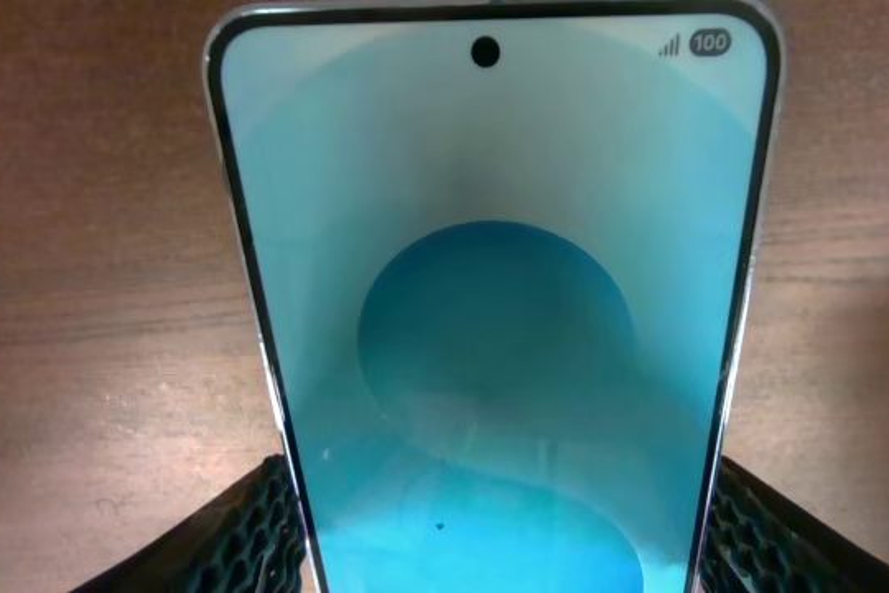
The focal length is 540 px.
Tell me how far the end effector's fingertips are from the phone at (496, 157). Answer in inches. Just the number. 2.3
